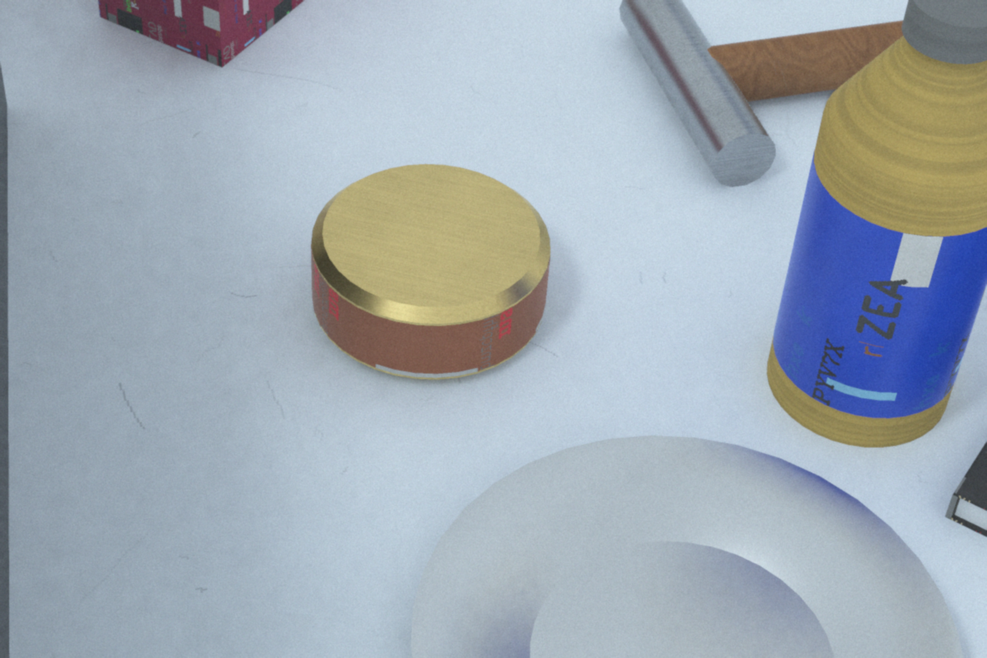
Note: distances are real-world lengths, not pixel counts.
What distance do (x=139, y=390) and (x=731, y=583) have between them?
0.699ft

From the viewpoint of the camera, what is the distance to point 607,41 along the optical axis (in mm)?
802

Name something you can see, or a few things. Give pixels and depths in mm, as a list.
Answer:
- bottle (890, 238): 573 mm

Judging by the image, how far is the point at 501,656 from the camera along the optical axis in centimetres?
55.5

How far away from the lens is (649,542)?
1.952ft

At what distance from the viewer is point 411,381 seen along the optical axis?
64.7cm

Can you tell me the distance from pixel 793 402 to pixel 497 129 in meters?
0.187

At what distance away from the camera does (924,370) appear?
613 millimetres

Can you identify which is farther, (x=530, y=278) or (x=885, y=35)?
(x=885, y=35)

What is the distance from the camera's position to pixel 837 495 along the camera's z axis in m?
0.600

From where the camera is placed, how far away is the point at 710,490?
603mm

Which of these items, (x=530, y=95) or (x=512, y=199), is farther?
(x=530, y=95)

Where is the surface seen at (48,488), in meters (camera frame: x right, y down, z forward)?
(-0.146, 0.052, 0.603)

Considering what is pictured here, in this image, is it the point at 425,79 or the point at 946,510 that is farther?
the point at 425,79

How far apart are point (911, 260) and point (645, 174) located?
0.181 m

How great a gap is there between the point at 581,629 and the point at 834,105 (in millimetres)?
182

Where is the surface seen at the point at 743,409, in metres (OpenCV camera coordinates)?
(0.088, 0.028, 0.646)

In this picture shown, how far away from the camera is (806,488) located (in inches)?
23.70
